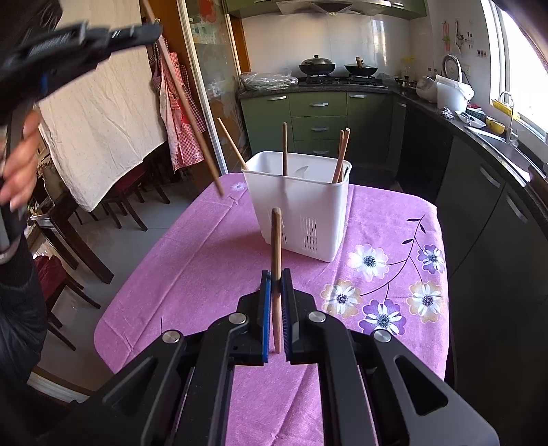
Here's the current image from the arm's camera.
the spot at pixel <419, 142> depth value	102.4 centimetres.
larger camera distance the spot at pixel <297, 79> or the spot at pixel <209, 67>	The spot at pixel <297, 79>.
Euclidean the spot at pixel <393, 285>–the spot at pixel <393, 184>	159.9 centimetres.
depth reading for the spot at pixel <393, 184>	156.5 centimetres.
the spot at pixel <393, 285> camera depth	28.4 centimetres.
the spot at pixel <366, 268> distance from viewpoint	31.6 centimetres.
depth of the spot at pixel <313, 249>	33.2 centimetres.
